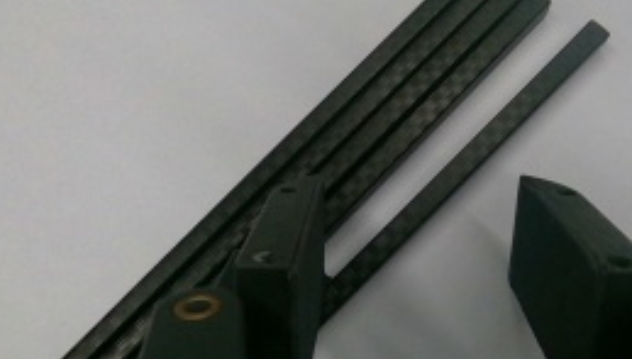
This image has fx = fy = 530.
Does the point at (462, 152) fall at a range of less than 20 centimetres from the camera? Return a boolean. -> true
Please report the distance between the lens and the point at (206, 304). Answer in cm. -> 6.8 centimetres
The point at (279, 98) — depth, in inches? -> 5.3 inches
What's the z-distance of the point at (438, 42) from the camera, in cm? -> 12.8 centimetres
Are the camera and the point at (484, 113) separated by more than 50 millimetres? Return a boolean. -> true
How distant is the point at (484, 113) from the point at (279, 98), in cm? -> 5.0 centimetres
